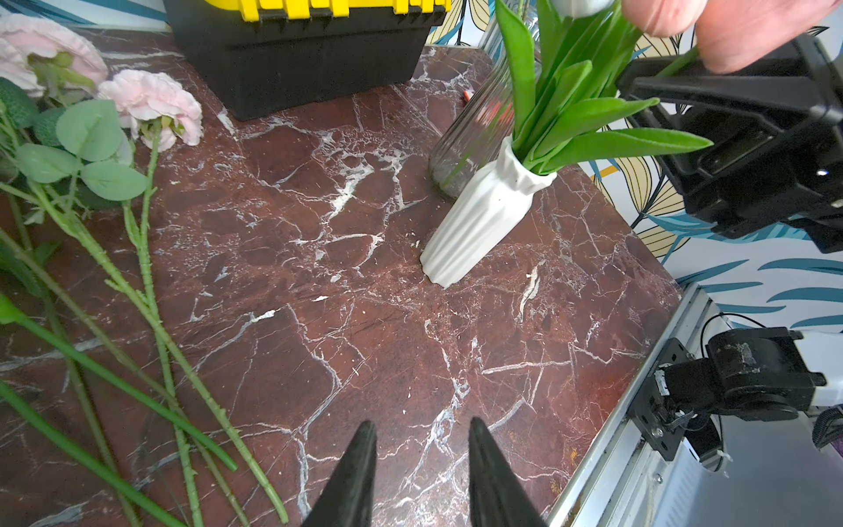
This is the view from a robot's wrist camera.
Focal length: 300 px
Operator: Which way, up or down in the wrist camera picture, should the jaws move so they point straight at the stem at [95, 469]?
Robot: Down
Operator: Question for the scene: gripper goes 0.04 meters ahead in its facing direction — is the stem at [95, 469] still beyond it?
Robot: Yes
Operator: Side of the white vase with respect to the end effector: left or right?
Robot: Right
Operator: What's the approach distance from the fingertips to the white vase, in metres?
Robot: 0.191 meters
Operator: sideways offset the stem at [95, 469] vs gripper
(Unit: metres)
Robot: 0.216 meters left
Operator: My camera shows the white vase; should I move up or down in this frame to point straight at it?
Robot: Up
